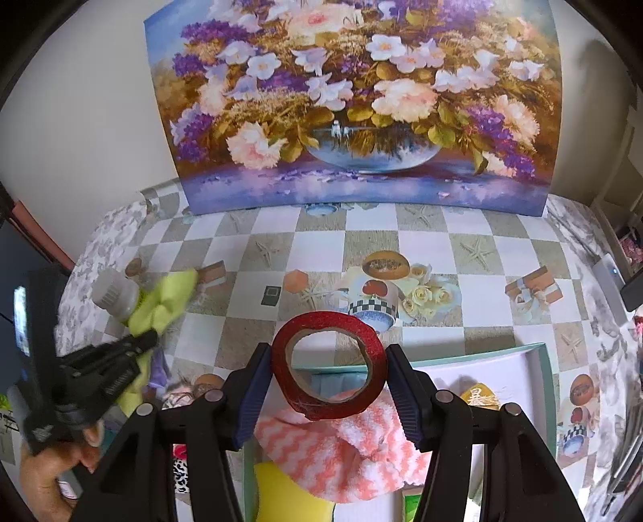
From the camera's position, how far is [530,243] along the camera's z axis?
0.25 m

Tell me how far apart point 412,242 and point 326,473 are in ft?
0.84

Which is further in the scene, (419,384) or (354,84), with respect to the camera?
(354,84)

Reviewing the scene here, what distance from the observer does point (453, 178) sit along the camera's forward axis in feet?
0.91

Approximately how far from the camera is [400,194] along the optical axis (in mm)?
309

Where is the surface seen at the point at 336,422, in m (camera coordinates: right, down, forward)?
(0.006, 0.087, 0.137)

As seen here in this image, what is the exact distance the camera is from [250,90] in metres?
0.23

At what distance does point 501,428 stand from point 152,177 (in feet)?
2.21

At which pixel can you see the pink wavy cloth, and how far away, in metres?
(346,454), 0.144 metres

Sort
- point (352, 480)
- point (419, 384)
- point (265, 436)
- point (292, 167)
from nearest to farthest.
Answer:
point (419, 384) < point (352, 480) < point (265, 436) < point (292, 167)

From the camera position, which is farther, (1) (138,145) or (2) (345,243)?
(1) (138,145)

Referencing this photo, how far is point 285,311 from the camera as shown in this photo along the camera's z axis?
0.27 m

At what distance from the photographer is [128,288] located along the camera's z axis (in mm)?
232

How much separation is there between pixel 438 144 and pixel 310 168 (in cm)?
17.0

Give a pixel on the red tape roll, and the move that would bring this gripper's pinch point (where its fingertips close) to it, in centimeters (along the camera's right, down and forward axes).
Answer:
(328, 370), offset (0.1, 3.8, 7.3)

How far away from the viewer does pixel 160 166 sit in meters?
0.42

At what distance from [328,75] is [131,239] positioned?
485mm

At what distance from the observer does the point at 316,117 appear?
25.4 centimetres

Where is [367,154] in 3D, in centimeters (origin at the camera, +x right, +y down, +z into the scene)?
(5.2, -16.2, 27.9)

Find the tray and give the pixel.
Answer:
(547, 361)
